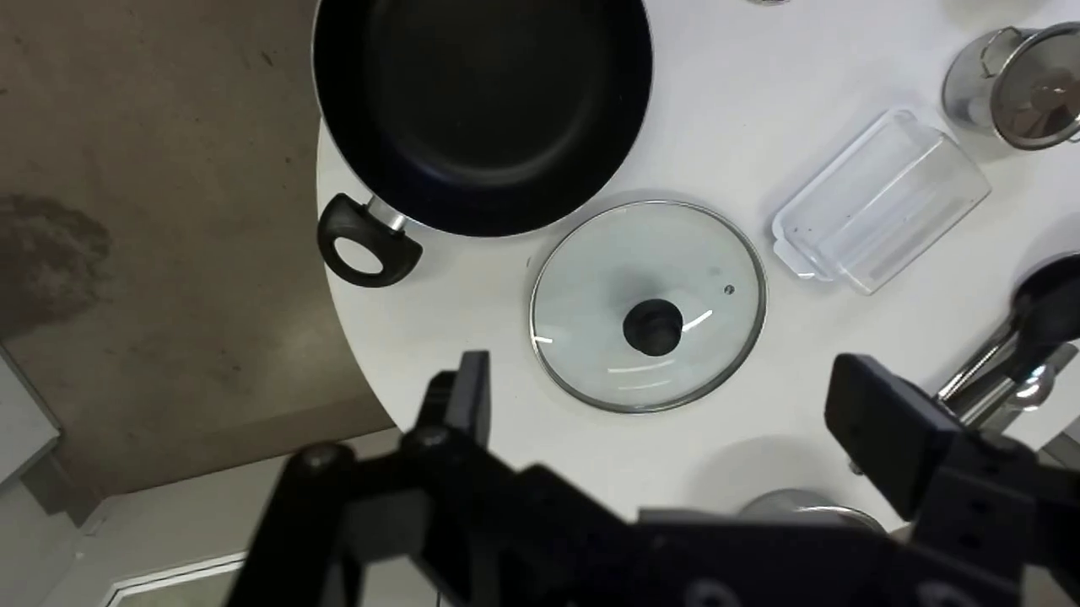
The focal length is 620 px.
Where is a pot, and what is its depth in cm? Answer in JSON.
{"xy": [480, 101], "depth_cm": 55.7}
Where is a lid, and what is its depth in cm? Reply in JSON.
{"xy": [590, 279], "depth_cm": 63.1}
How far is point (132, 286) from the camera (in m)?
1.375
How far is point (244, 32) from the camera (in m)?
1.167
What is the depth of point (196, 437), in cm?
155.3
